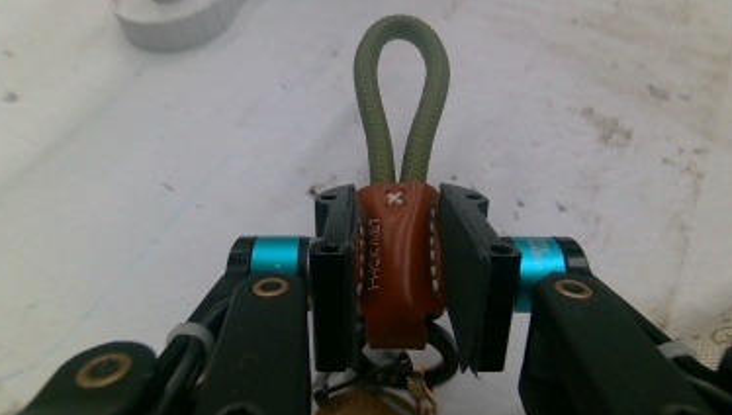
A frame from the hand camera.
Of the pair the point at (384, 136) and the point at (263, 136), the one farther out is the point at (263, 136).
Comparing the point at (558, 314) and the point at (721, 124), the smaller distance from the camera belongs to the point at (558, 314).
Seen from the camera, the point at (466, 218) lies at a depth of 3.5 inches.
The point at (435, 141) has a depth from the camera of 6.6 inches.
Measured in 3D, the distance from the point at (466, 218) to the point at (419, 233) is 0.4 inches.
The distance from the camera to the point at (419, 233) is 3.7 inches.
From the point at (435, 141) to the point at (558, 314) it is 4.4 inches.
